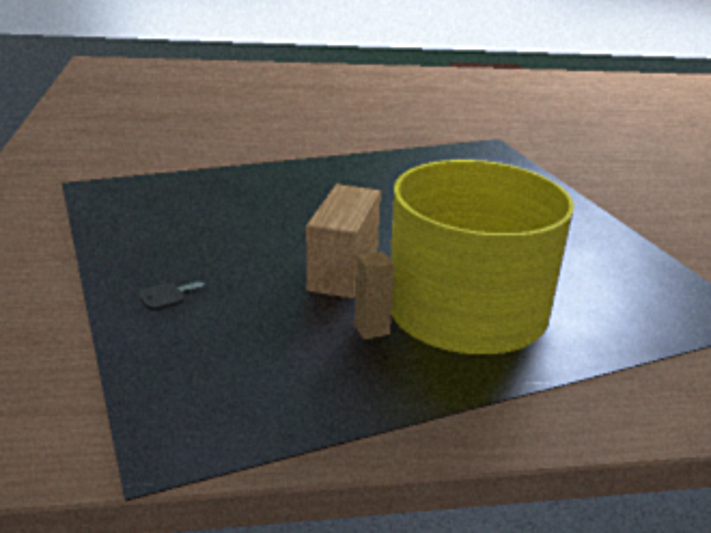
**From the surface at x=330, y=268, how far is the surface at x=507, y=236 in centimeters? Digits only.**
15.1

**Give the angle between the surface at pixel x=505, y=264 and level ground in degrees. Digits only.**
90

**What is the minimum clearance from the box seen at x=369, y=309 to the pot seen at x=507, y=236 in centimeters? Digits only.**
1.1

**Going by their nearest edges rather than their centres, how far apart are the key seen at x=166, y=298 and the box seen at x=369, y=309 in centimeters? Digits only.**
12.4

